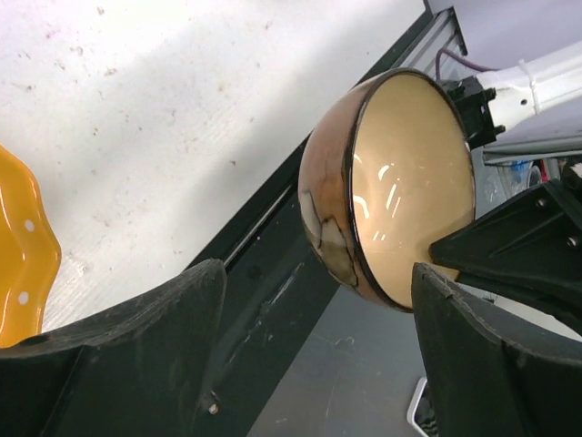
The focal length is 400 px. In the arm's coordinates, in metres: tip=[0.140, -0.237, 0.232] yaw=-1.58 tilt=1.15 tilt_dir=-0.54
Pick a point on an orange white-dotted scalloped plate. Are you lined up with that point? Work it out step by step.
Orange white-dotted scalloped plate: at (2, 241)
Where the gripper would land if it went straight down: (108, 248)
Error right in the image ≈ -0.070 m
Error up in the image ≈ 0.007 m
Image right, in the arm's axes = (cos(yaw), sin(yaw)) = (cos(-1.58), sin(-1.58)) = (-0.009, -1.000)
Image up, in the arm's axes = (-sin(yaw), cos(yaw)) = (1.000, -0.009)
Move = error right × image right + error up × image up = -0.070 × (-0.009, -1.000) + 0.007 × (1.000, -0.009) = (0.008, 0.070) m
Target = tip + move = (0.140, -0.237) + (0.008, 0.070) = (0.148, -0.167) m
Distance to move = √(0.008² + 0.070²) = 0.070 m
Lined up (within 0.02 m)? 0.070 ≥ 0.02, so no
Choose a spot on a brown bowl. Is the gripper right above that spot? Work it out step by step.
Brown bowl: at (385, 177)
Where the gripper would land if it went straight down: (108, 248)
Error right in the image ≈ 0.105 m
Error up in the image ≈ 0.049 m
Image right, in the arm's axes = (cos(yaw), sin(yaw)) = (cos(-1.58), sin(-1.58)) = (-0.009, -1.000)
Image up, in the arm's axes = (-sin(yaw), cos(yaw)) = (1.000, -0.009)
Move = error right × image right + error up × image up = 0.105 × (-0.009, -1.000) + 0.049 × (1.000, -0.009) = (0.048, -0.105) m
Target = tip + move = (0.140, -0.237) + (0.048, -0.105) = (0.188, -0.342) m
Distance to move = √(0.048² + (-0.105)²) = 0.115 m
Lined up (within 0.02 m)? 0.115 ≥ 0.02, so no
